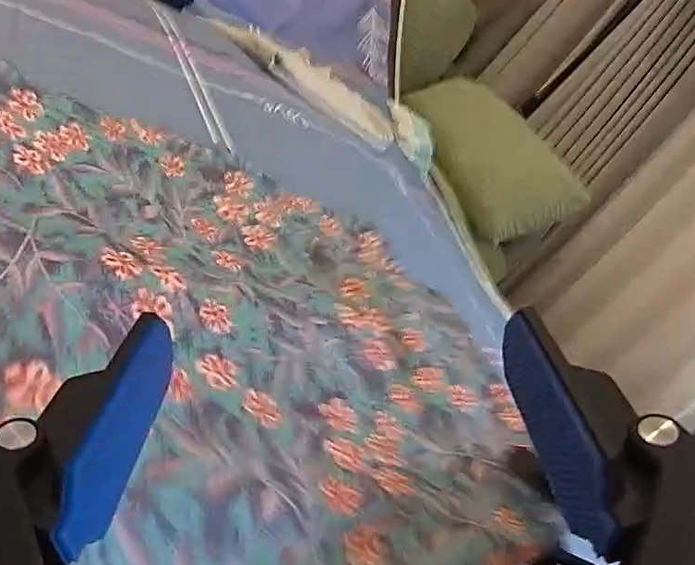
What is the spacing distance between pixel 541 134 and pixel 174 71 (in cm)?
130.3

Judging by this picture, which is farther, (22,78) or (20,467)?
(22,78)

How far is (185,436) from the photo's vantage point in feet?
0.65

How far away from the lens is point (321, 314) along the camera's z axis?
324 millimetres

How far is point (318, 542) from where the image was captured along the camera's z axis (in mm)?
206

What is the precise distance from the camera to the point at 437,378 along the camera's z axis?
36.2cm

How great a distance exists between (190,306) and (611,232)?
1.33m

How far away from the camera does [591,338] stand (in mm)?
1362

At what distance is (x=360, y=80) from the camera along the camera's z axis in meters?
0.99

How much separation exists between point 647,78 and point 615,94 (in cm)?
10.2

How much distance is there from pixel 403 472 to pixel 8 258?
0.665 ft

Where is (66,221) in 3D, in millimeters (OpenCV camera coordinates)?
(-122, -23, 225)

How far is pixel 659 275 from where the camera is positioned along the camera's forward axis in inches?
49.27

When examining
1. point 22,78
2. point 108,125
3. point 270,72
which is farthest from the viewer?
point 270,72

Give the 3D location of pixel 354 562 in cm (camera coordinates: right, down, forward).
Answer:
(0.3, 11.4, 20.9)

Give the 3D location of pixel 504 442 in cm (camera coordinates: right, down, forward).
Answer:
(10.3, 10.9, 35.9)

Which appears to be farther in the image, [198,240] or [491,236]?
[491,236]

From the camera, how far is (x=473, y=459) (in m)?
0.32

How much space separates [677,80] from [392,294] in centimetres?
124.9

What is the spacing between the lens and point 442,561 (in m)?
0.24

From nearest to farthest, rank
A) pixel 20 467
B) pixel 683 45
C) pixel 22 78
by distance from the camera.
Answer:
pixel 20 467
pixel 22 78
pixel 683 45

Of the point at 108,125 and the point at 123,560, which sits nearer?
the point at 123,560

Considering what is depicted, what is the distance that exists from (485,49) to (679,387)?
116.9 cm
